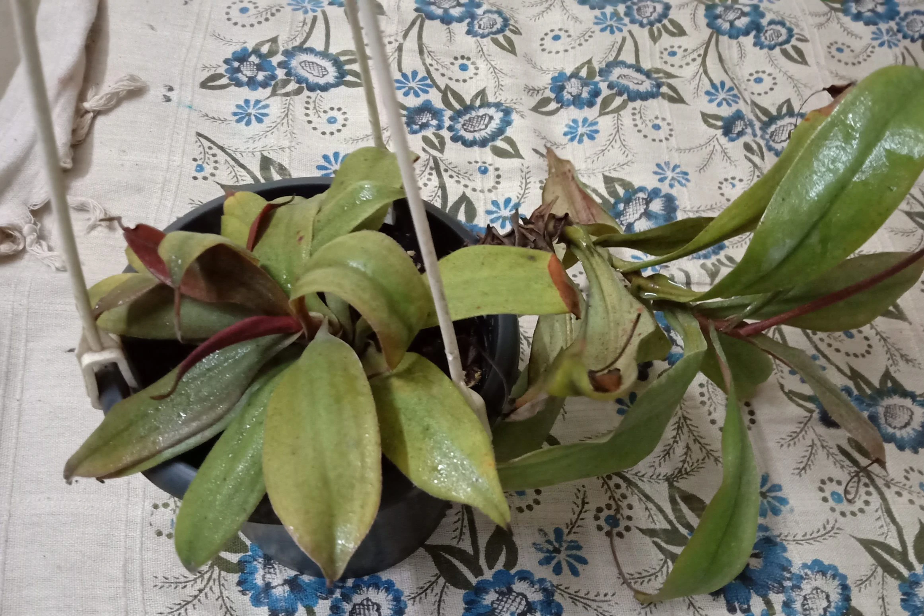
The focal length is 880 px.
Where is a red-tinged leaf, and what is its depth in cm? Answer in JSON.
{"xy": [232, 338], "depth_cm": 31.9}
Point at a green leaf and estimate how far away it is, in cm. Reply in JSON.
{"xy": [720, 519], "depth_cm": 36.3}
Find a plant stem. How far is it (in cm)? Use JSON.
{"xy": [848, 288], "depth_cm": 35.8}
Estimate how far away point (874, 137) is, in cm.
33.1
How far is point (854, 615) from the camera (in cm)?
43.1
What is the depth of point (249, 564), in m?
0.423
